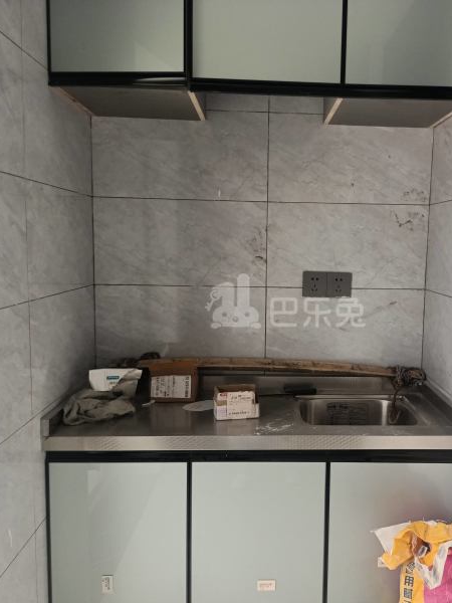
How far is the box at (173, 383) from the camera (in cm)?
195.5
